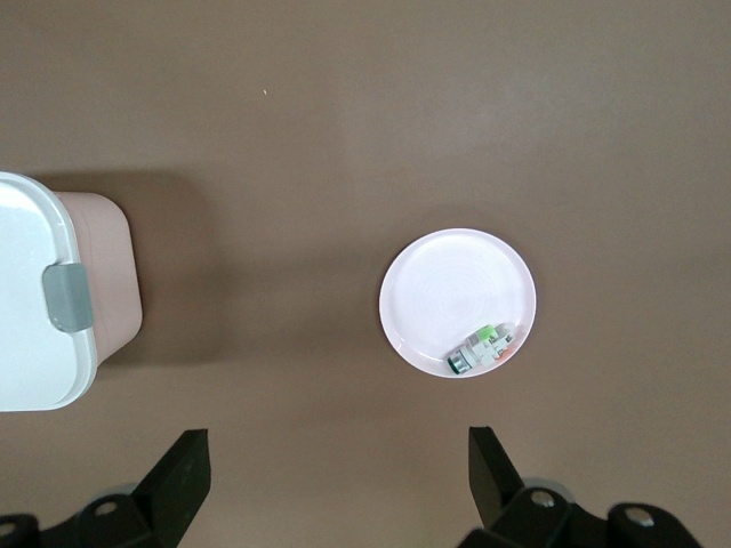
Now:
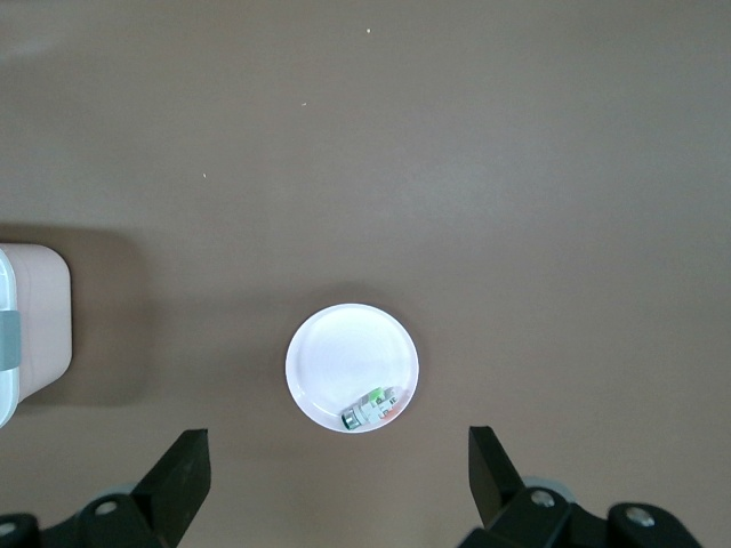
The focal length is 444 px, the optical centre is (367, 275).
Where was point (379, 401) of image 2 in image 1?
[493, 340]
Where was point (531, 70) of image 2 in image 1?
out of view
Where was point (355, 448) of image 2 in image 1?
[466, 393]
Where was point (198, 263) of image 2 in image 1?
[268, 197]
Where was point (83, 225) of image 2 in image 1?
[136, 166]
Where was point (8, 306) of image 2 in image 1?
[71, 259]
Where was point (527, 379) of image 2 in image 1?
[666, 304]
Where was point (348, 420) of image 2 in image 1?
[457, 364]
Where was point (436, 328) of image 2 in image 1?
[554, 250]
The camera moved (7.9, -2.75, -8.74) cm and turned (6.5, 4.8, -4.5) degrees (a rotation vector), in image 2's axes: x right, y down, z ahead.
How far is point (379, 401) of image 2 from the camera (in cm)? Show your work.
Match in image 1: (493, 340)
Lens distortion: small
Corrected for the turn = (493, 340) rotated by (-6.5, -4.8, 4.5) degrees = (449, 399)
Shift in x = 449 - 379 = 70 px
Pixels from centre = 449 - 367 = 82 px
Depth = (focal length * move right - pixels from centre * move ahead) / shift = (444 * 7.9 - 82 * (-8.74)) / 70 = (3507.6 - (-716.68)) / 70 = 4224.28 / 70 = 60.3 cm
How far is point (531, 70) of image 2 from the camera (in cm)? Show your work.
Match in image 1: out of view, so can't triangulate
Depth by eye: about 58.9 cm
